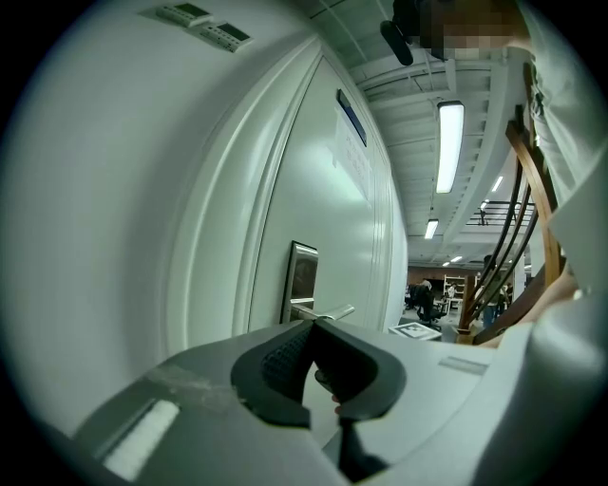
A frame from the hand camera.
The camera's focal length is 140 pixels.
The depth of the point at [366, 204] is 549 mm.
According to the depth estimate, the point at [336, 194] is 368 mm from the camera.
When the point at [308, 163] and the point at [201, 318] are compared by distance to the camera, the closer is the point at [201, 318].
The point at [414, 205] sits 2008 mm from the camera.
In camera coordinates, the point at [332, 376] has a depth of 75 mm.
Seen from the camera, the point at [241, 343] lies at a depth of 64 mm.
